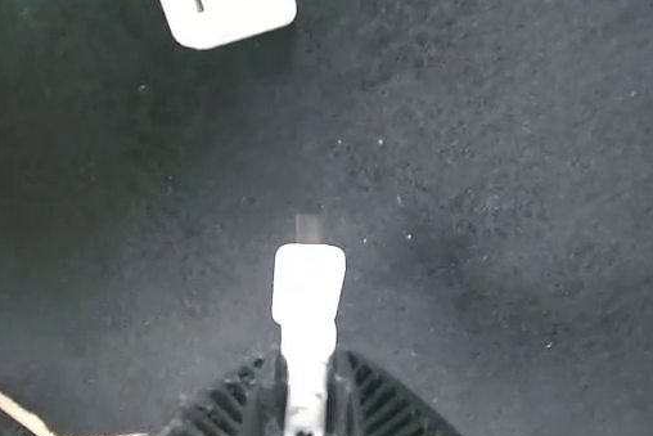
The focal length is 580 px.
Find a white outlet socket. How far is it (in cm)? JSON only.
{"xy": [226, 16], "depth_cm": 15.3}
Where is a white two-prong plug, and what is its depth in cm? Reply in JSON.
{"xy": [309, 305], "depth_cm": 12.7}
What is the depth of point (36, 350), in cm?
19.7
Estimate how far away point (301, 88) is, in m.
0.160
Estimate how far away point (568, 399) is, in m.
0.201
